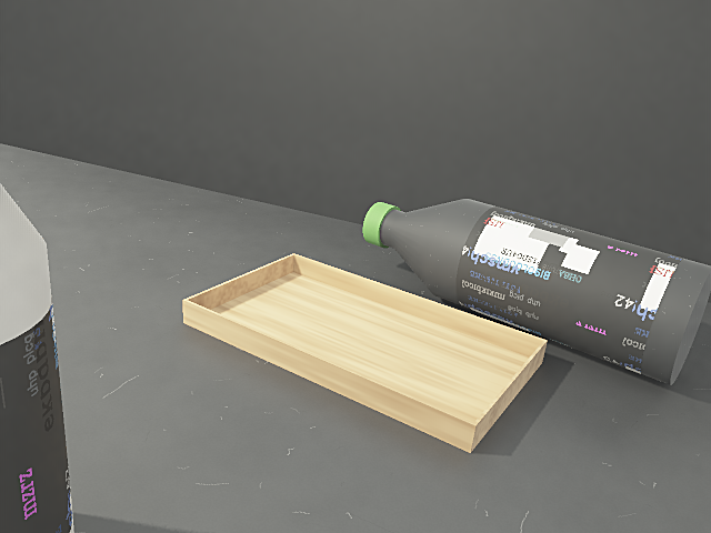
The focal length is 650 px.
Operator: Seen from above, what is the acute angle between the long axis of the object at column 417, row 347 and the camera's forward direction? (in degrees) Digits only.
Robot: 59
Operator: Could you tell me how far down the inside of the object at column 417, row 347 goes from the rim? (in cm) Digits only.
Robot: 1.3
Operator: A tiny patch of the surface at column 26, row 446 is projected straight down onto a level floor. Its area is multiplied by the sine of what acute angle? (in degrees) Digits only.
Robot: 0
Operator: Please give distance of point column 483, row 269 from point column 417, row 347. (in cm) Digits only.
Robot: 6.1
